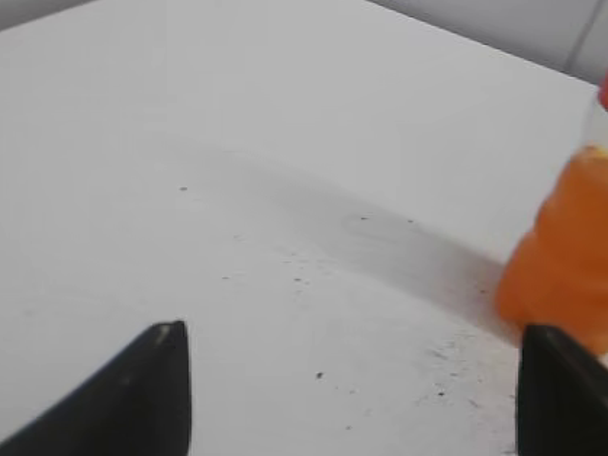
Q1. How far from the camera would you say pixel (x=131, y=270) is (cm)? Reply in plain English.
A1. The distance from the camera to pixel (x=131, y=270) is 35.3 cm.

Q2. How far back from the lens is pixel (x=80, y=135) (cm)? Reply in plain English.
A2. Measured from the camera, pixel (x=80, y=135) is 44.2 cm away.

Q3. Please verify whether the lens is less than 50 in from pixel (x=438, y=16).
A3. Yes

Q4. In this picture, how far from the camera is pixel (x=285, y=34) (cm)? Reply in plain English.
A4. From the lens, pixel (x=285, y=34) is about 65.7 cm away.

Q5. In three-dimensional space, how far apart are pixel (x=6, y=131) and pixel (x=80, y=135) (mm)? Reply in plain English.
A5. The estimated distance from pixel (x=80, y=135) to pixel (x=6, y=131) is 41 mm.

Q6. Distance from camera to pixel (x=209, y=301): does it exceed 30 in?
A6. No

